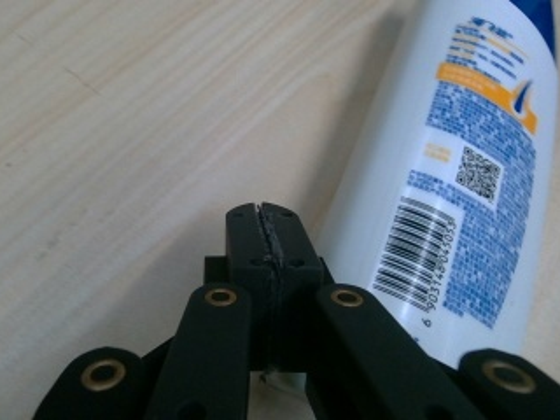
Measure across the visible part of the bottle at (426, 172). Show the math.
Actual span ≈ 6.0 cm
Edges: (351, 161), (546, 190)
Apparent span = √((546 - 351)² + (190 - 161)²) = 197 px
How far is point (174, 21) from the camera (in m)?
0.160
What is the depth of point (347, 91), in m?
0.153
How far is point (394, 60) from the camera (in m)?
0.135
